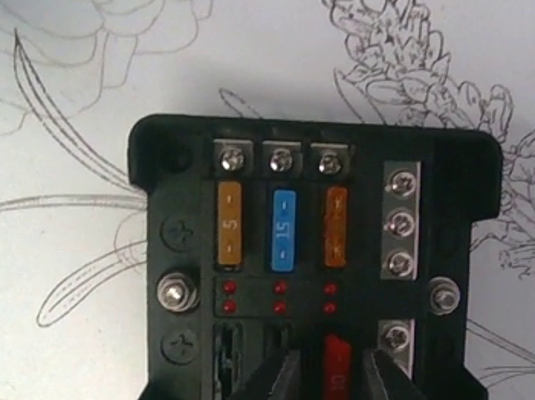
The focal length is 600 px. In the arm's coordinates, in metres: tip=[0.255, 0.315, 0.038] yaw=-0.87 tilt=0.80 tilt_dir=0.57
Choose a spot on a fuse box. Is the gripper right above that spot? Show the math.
Fuse box: at (315, 238)
Spot straight below the gripper: (313, 357)
Offset right in the picture ≈ 0.001 m
Offset up in the picture ≈ 0.031 m
Picture right, in the arm's axes = (cos(yaw), sin(yaw)) = (cos(-0.87), sin(-0.87)) = (0.645, -0.764)
Picture up, in the arm's axes = (-sin(yaw), cos(yaw)) = (0.764, 0.645)
Move = offset right × picture right + offset up × picture up = 0.001 × (0.645, -0.764) + 0.031 × (0.764, 0.645) = (0.024, 0.019) m
New position = tip + move = (0.255, 0.315) + (0.024, 0.019) = (0.279, 0.334) m
Distance to move = √(0.024² + 0.019²) = 0.031 m
Lined up (within 0.02 m)? 0.031 ≥ 0.02, so no
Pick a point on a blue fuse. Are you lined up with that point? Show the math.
Blue fuse: at (285, 197)
Spot straight below the gripper: (313, 357)
Offset right in the picture ≈ -0.007 m
Offset up in the picture ≈ 0.041 m
Picture right, in the arm's axes = (cos(yaw), sin(yaw)) = (cos(-0.87), sin(-0.87)) = (0.645, -0.764)
Picture up, in the arm's axes = (-sin(yaw), cos(yaw)) = (0.764, 0.645)
Move = offset right × picture right + offset up × picture up = -0.007 × (0.645, -0.764) + 0.041 × (0.764, 0.645) = (0.027, 0.032) m
New position = tip + move = (0.255, 0.315) + (0.027, 0.032) = (0.282, 0.347) m
Distance to move = √(0.027² + 0.032²) = 0.042 m
Lined up (within 0.02 m)? 0.042 ≥ 0.02, so no
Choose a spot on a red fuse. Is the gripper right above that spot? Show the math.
Red fuse: at (337, 348)
Spot straight below the gripper: (313, 357)
Offset right in the picture ≈ 0.006 m
Offset up in the picture ≈ 0.002 m
Picture right, in the arm's axes = (cos(yaw), sin(yaw)) = (cos(-0.87), sin(-0.87)) = (0.645, -0.764)
Picture up, in the arm's axes = (-sin(yaw), cos(yaw)) = (0.764, 0.645)
Move = offset right × picture right + offset up × picture up = 0.006 × (0.645, -0.764) + 0.002 × (0.764, 0.645) = (0.005, -0.003) m
New position = tip + move = (0.255, 0.315) + (0.005, -0.003) = (0.260, 0.312) m
Distance to move = √(0.005² + (-0.003)²) = 0.006 m
Lined up (within 0.02 m)? 0.006 < 0.02, so yes
